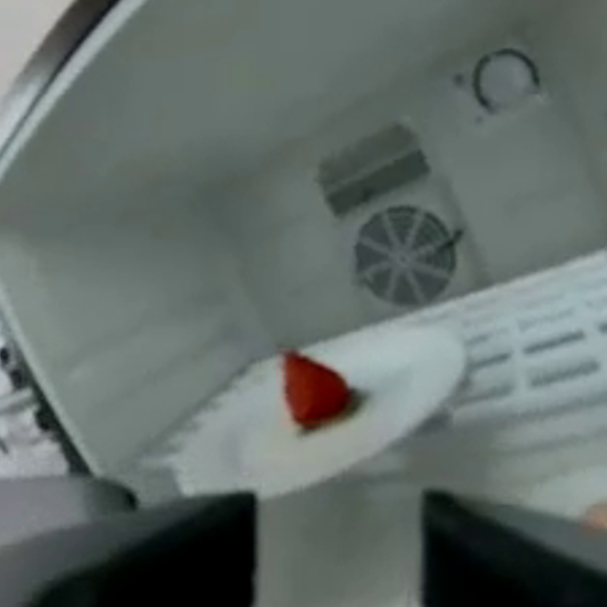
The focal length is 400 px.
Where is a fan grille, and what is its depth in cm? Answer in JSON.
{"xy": [406, 249], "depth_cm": 31.7}
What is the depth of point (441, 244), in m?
0.31
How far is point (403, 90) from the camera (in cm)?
28.6
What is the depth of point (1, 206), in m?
0.20
